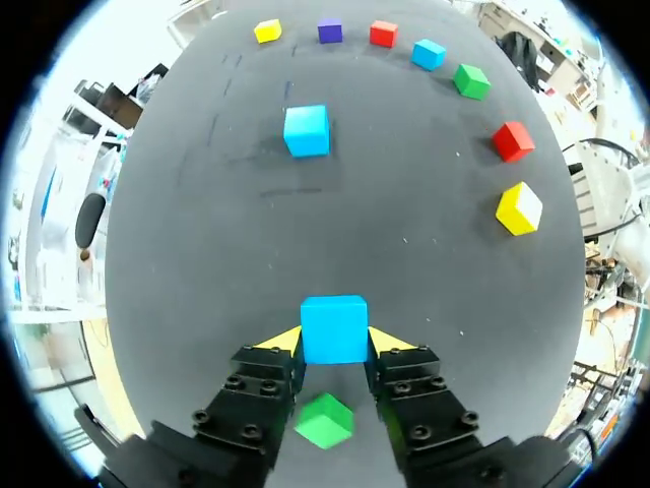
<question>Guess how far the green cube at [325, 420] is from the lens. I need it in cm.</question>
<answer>The estimated depth of the green cube at [325, 420] from the camera is 11.1 cm.</answer>
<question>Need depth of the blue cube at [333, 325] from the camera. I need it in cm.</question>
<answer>In this image, the depth of the blue cube at [333, 325] is roughly 9.2 cm.</answer>
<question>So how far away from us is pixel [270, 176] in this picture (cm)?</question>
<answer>Pixel [270, 176] sits 16.4 cm from the camera.</answer>
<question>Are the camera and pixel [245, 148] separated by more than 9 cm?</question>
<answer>yep</answer>
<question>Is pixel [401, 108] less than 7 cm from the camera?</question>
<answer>nope</answer>
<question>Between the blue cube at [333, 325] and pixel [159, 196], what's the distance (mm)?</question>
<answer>Pixel [159, 196] lies at a distance from the blue cube at [333, 325] of about 230 mm.</answer>
